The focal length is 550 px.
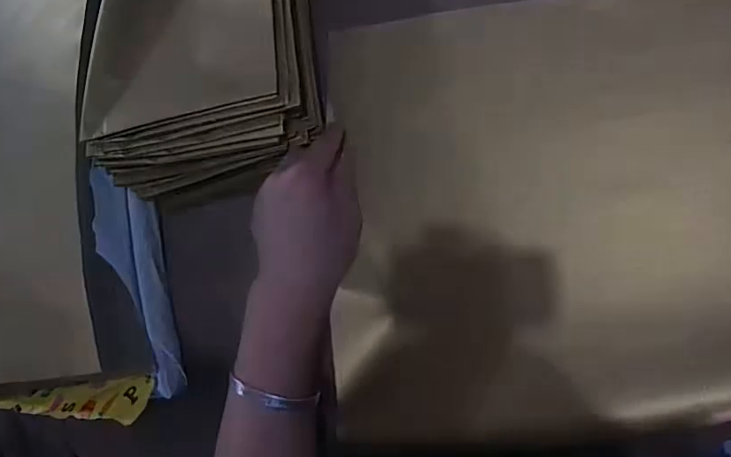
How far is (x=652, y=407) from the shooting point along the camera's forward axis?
324mm

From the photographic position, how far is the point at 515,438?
35.3 cm

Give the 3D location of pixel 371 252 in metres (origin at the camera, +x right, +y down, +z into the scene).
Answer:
(0.004, 0.018, 0.404)

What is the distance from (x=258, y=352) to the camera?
0.36 metres

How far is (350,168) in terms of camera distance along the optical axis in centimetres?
42.2

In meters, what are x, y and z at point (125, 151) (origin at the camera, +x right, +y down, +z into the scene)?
(-0.201, -0.054, 0.415)

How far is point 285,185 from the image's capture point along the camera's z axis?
0.37 meters

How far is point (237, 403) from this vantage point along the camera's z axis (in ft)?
1.17

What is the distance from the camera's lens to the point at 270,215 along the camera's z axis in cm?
37.5

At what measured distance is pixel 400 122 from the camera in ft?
1.33

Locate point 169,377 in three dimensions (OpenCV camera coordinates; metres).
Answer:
(-0.178, 0.130, 0.444)

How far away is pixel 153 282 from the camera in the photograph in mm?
457
